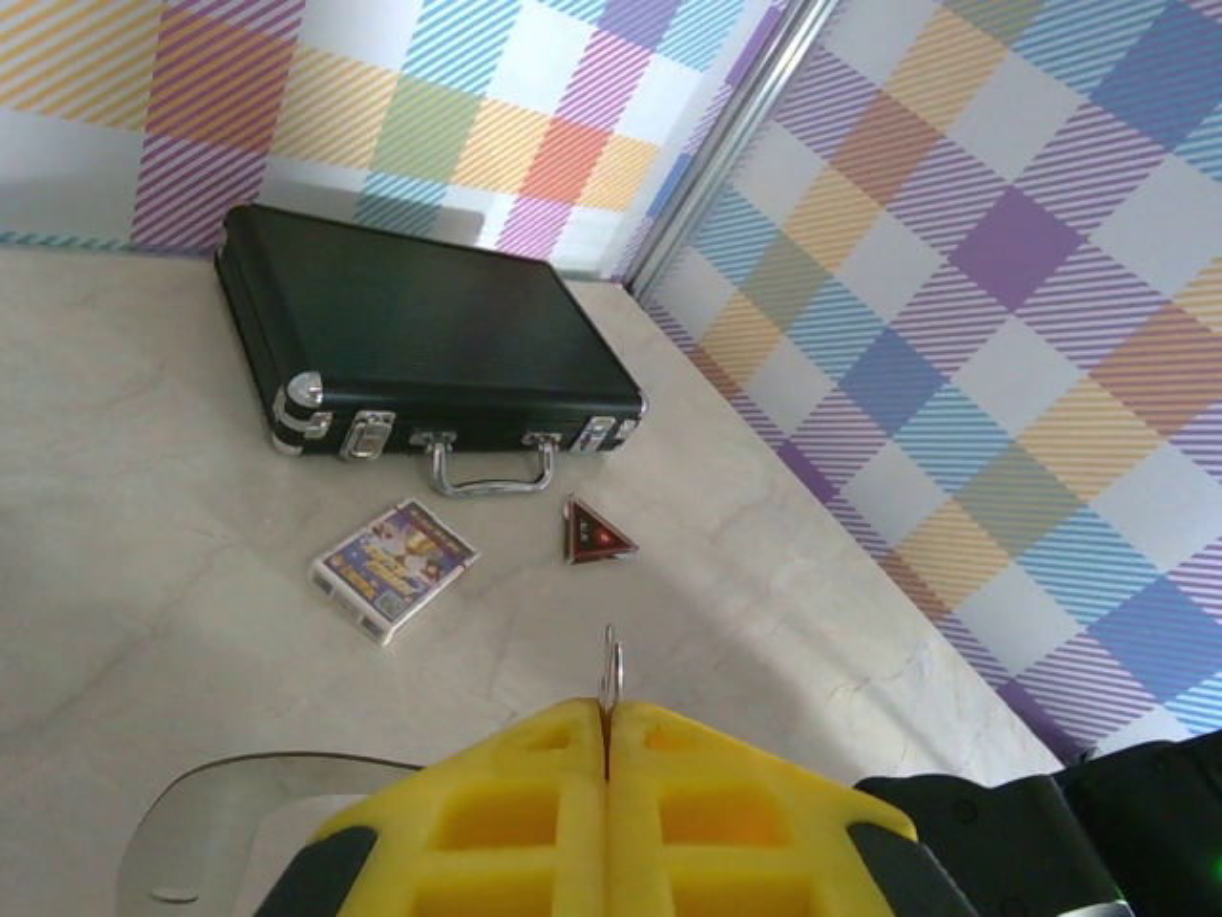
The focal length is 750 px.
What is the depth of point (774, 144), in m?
0.88
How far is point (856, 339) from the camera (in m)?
0.84
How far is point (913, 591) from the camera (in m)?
0.83
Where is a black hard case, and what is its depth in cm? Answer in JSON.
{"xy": [461, 339], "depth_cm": 55.6}
